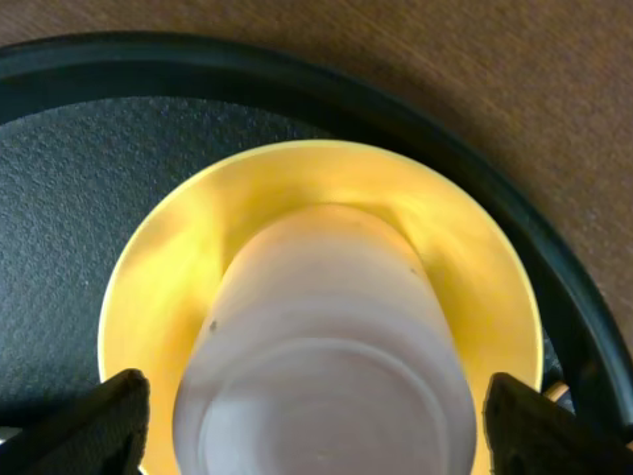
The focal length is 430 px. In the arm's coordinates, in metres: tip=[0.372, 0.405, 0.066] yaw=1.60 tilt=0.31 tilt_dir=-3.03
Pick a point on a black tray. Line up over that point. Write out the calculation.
Black tray: pixel (32, 182)
Going straight down, the gripper lands at: (313, 393)
Offset right in the picture ≈ -0.110 m
Offset up in the picture ≈ 0.046 m
Picture right, in the arm's axes = (cos(yaw), sin(yaw)) = (cos(1.60), sin(1.60)) = (-0.029, 1.000)
Picture up, in the arm's axes = (-sin(yaw), cos(yaw)) = (-1.000, -0.029)
Move = offset right * picture right + offset up * picture up = -0.110 * (-0.029, 1.000) + 0.046 * (-1.000, -0.029) = (-0.043, -0.111) m
Goal = tip + move = (0.372, 0.405) + (-0.043, -0.111) = (0.329, 0.294) m
Distance to move = sqrt((-0.043)^2 + (-0.111)^2) = 0.119 m
Lined up to begin with (within 0.02 m)? 0.119 >= 0.02, so no
